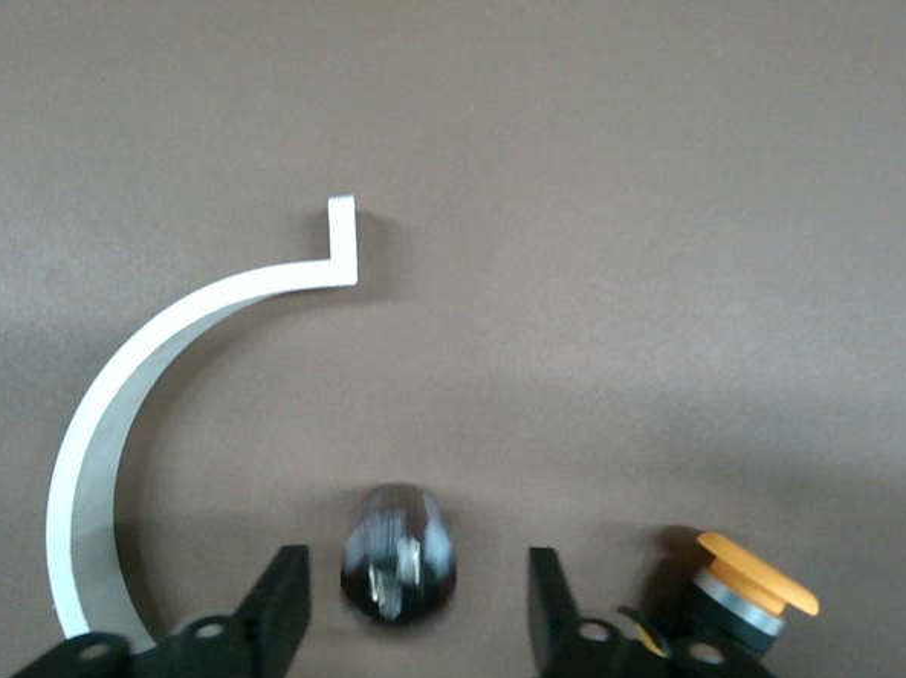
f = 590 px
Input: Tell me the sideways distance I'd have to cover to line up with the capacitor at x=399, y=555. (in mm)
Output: 3 millimetres to the left.
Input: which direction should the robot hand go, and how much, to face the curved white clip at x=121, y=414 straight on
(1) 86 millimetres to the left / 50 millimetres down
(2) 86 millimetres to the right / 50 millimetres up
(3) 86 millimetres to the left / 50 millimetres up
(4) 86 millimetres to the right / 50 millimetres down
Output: 3
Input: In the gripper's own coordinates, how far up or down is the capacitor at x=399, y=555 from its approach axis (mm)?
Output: 19 millimetres up.
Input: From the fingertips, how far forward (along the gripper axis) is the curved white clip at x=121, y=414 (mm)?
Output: 10 millimetres.
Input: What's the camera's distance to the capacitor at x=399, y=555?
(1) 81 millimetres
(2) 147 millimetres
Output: 2
